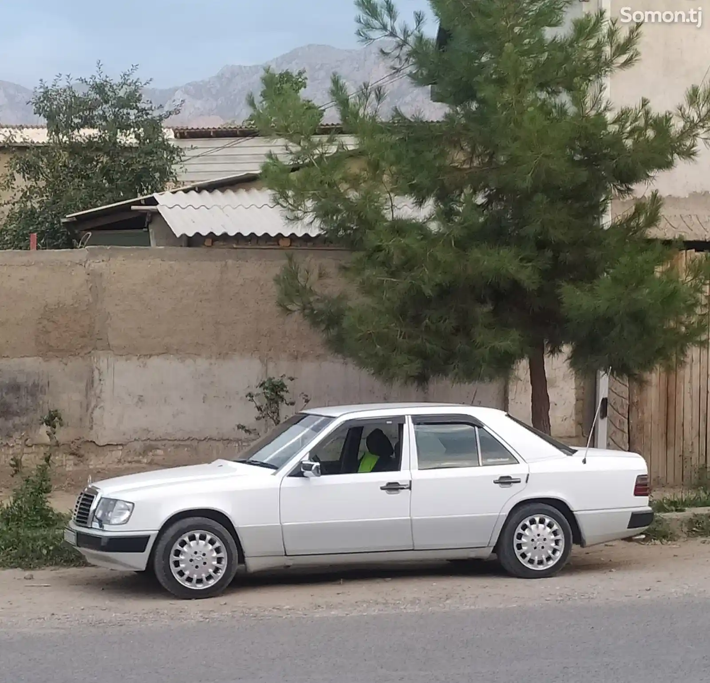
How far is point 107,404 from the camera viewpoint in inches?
496

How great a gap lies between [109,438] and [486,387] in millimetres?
4340

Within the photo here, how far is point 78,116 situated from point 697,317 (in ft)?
40.1

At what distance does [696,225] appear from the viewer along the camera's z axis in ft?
44.8

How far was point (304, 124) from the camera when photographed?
10.2 m

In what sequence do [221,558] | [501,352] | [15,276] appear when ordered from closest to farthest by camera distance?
[221,558] < [501,352] < [15,276]

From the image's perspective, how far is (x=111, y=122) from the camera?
18.7 m

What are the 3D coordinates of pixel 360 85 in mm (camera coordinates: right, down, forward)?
(49, -2458, 10734)

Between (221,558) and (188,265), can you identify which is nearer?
(221,558)

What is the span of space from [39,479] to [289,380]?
3.30 metres

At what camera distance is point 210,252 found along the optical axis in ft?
42.0

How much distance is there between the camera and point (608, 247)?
9.99m

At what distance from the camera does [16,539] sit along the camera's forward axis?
9.96 meters

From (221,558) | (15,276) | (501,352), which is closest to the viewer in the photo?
(221,558)

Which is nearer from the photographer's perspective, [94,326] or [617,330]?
[617,330]

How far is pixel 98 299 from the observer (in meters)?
12.6

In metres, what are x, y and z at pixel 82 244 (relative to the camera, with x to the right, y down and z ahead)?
(-4.31, -1.53, 17.69)

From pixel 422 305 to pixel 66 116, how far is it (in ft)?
35.2

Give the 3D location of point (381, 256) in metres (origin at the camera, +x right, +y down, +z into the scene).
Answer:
(0.23, -0.76, 9.93)

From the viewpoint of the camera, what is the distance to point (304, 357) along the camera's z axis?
12.8 m

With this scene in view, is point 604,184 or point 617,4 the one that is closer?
point 604,184

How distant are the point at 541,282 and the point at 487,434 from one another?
169cm

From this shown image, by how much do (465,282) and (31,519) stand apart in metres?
4.54
